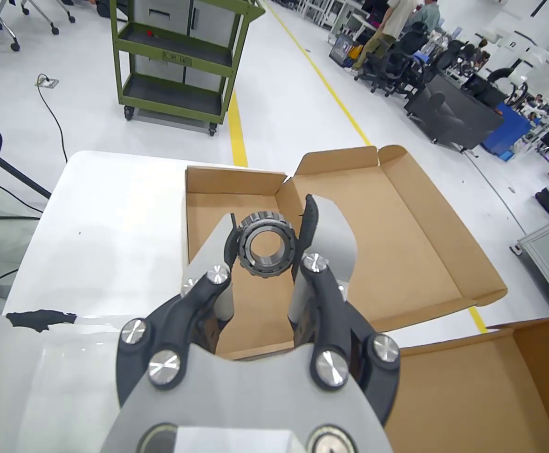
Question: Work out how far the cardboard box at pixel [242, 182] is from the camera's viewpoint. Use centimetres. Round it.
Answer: 46 centimetres.

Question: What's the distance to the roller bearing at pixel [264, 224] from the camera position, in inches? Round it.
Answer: 5 inches.

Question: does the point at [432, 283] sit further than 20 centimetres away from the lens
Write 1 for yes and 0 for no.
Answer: 1

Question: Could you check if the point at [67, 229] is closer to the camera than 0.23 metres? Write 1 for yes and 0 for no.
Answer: 0

